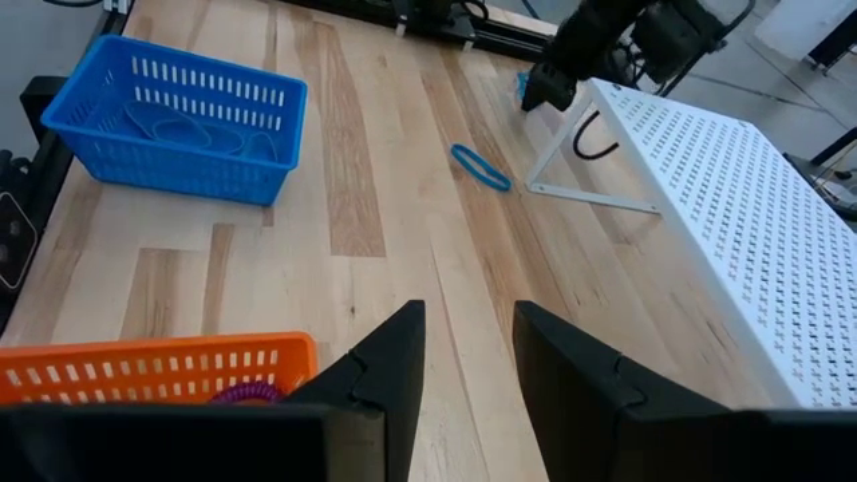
To close the sideways distance to the purple coil, should the arm shift right or left as seen by the wrist camera? Answer in JSON.
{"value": "left"}
If the gripper pulled the purple coil sideways toward itself, which way would the purple coil slide, right or left, from the camera's view? Answer in JSON.
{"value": "right"}
With columns numbered from the left edge, is the column shift that would bring the white perforated stand at <771, 243> to the centre negative or positive? Answer in JSON.
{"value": "negative"}
Does the blue basket at <245, 101> fall inside the left half of the frame? Answer in JSON.
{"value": "yes"}
